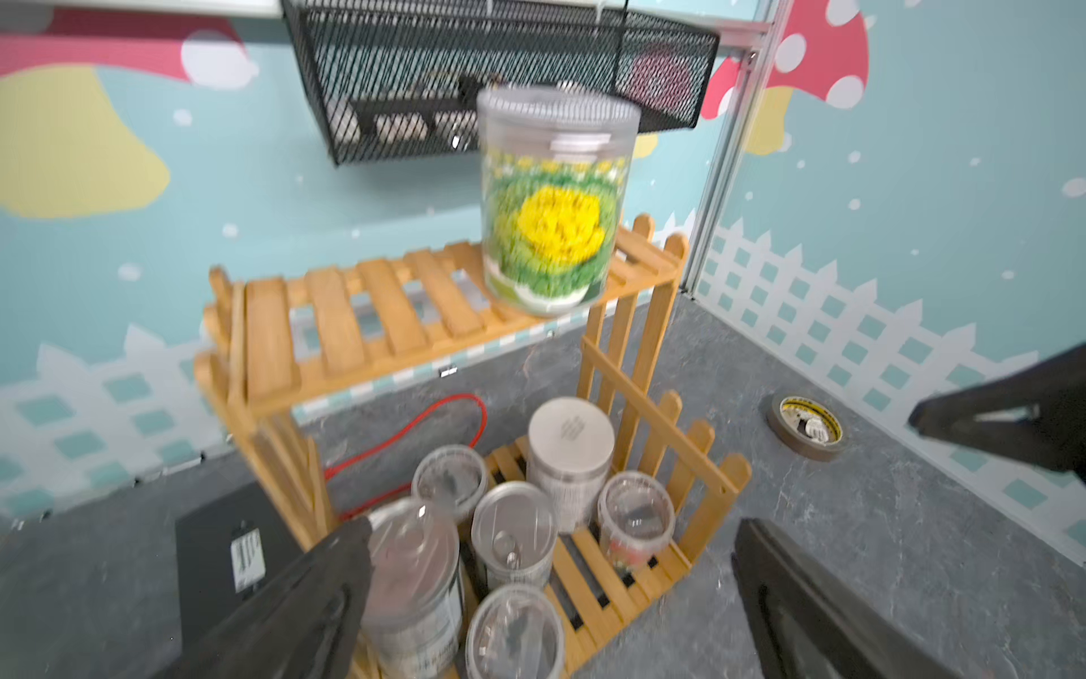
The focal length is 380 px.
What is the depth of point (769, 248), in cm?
71.1
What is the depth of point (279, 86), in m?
0.349
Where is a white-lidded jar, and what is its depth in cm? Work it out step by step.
Position in the image: (635, 507)
Edges: (599, 522), (675, 517)
Size in pixels = √((675 - 599)² + (522 - 517)²) = 76 px
Physical size ≈ 6.9 cm
Distance from the camera = focal length × physical size / size in pixels = 380 × 6.9 / 76 = 34.5 cm
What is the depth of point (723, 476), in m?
0.306
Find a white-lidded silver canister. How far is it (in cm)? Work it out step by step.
Position in the image: (570, 432)
Edges: (528, 464), (609, 465)
Size in pixels = √((609 - 528)² + (465 - 464)²) = 81 px
Physical size ≈ 7.4 cm
Distance from the camera = focal length × physical size / size in pixels = 380 × 7.4 / 81 = 34.7 cm
